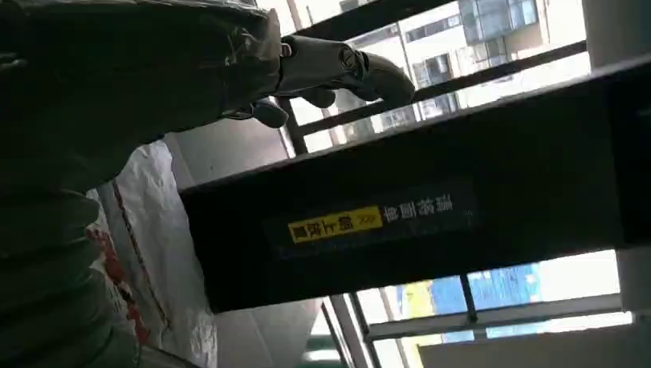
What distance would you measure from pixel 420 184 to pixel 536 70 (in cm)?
187.4

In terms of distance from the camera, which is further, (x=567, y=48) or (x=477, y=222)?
(x=567, y=48)

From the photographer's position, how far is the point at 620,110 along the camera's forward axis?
0.239m

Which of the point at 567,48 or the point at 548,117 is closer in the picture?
the point at 548,117

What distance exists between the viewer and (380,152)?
0.954 feet

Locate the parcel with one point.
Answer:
(153, 257)

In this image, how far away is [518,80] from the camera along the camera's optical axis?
179.6cm

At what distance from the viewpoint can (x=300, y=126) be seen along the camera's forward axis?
85.89 inches

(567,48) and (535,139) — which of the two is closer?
(535,139)

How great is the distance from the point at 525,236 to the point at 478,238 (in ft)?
0.121

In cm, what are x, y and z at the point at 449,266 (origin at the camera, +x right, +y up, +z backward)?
(10.9, -7.3, -30.1)

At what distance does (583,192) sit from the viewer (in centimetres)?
25.9

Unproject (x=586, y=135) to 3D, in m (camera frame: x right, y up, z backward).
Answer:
(0.193, 0.036, -0.248)

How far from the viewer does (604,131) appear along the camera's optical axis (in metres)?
0.245

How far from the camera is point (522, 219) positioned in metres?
0.275

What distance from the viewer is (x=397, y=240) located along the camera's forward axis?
12.06 inches

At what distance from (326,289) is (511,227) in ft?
0.578

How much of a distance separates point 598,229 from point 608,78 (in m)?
0.115
